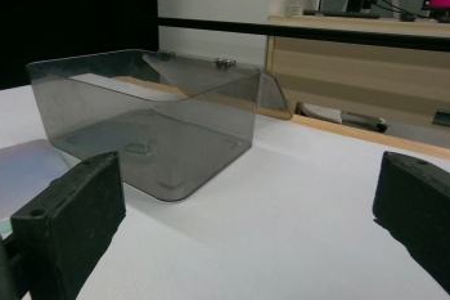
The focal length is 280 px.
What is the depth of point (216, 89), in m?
0.25
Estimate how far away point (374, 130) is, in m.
1.88
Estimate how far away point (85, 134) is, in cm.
28.6
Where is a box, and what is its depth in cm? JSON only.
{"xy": [143, 120], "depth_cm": 22.4}
